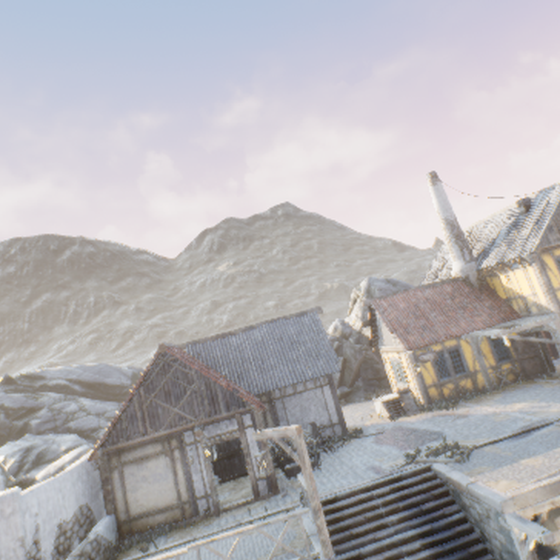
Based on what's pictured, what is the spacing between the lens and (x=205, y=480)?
1867cm

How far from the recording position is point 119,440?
59.7 feet

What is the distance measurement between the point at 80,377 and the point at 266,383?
1960 centimetres

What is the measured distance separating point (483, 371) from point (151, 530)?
17110 millimetres

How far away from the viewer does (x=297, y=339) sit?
25.7 metres

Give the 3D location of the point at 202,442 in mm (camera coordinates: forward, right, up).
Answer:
(18105, -2740, -5449)

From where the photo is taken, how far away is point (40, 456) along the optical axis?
88.7ft

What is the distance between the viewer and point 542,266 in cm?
2431

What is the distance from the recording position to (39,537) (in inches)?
563

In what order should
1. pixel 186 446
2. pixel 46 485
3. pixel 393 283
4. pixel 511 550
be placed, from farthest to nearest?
1. pixel 393 283
2. pixel 186 446
3. pixel 46 485
4. pixel 511 550

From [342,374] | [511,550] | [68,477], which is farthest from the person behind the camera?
[342,374]

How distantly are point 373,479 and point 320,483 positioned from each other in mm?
2115

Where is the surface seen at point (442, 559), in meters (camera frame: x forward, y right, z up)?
(15.30, 4.44, -7.53)

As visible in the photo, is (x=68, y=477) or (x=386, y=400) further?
(x=386, y=400)

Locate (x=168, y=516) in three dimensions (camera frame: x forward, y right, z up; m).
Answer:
(18.38, -3.90, -7.93)

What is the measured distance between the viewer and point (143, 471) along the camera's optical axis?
18.4m

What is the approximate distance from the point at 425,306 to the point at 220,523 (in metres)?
15.5

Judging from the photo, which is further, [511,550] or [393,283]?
[393,283]

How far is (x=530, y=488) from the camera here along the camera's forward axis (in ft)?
45.7

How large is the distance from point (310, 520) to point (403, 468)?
13.2ft

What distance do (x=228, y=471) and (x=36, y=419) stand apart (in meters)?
16.1

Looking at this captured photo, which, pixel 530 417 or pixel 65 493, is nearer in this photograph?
pixel 65 493

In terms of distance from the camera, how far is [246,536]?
52.2ft
